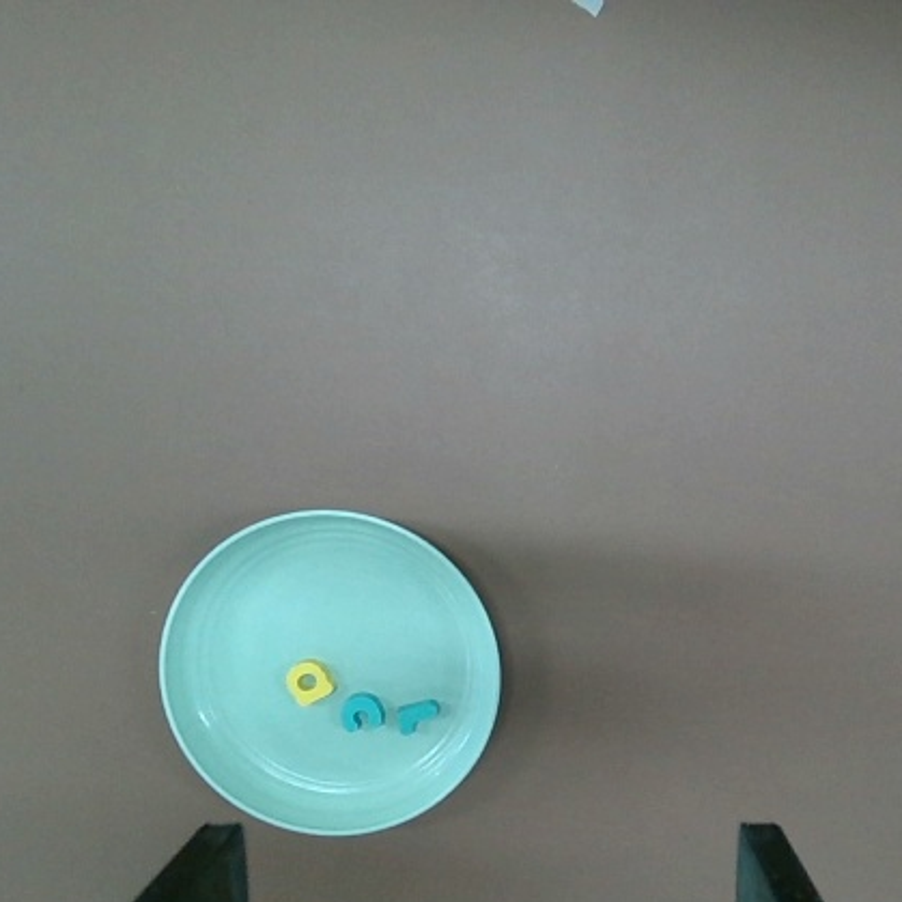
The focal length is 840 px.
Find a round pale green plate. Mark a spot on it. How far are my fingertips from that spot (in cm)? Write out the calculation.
Where the fingertips would meet: at (494, 841), depth ≈ 16.4 cm
Round pale green plate: at (351, 593), depth ≈ 50.0 cm
Forward = object depth − fingertip depth = 50.0 − 16.4 = 33.6 cm
Right of the fingertips ≈ -10.6 cm
Down from the fingertips ≈ -2.2 cm
Total distance = √(forward² + right² + down²) = √(33.6² + (-10.6)² + (-2.2)²) = 35.3 cm
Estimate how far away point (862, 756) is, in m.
0.527
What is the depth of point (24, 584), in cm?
49.9
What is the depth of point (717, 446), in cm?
49.5
